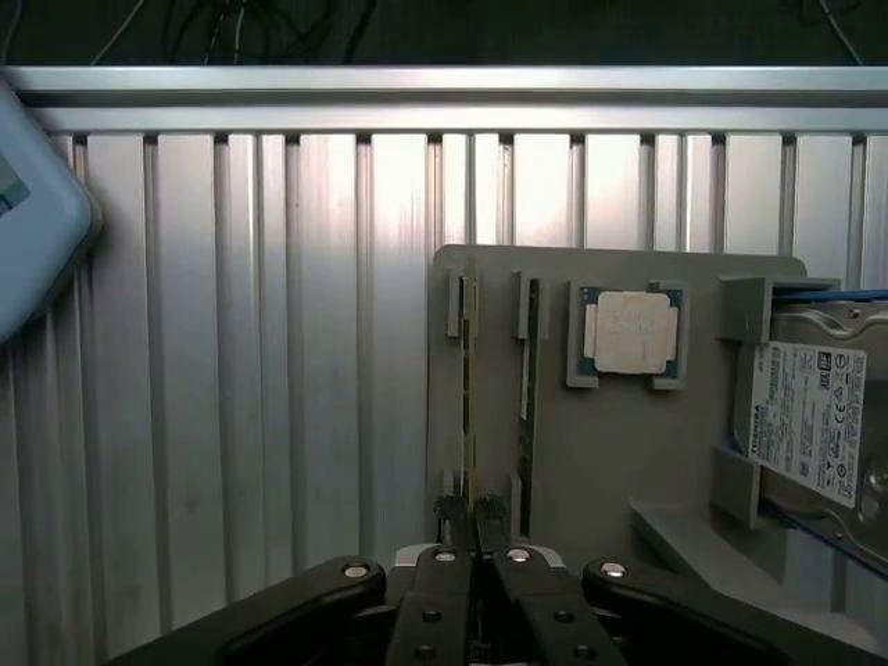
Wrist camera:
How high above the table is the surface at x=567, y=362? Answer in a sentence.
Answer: Its height is 1.8 centimetres.
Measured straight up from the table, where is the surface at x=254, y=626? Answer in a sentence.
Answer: Its height is 22.9 centimetres.
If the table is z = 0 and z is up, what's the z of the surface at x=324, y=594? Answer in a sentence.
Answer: It's 22.0 centimetres up.
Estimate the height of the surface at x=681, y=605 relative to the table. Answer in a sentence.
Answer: It's 22.3 centimetres up.
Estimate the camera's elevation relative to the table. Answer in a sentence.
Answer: It's 30.9 centimetres up.
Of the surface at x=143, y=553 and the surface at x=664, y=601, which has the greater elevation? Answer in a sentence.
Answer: It's the surface at x=664, y=601.
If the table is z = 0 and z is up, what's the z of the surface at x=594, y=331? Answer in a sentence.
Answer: Its height is 2.0 centimetres.
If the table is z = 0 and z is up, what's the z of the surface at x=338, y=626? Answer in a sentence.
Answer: Its height is 21.8 centimetres.
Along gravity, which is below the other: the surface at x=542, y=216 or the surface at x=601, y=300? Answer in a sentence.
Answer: The surface at x=542, y=216 is lower.
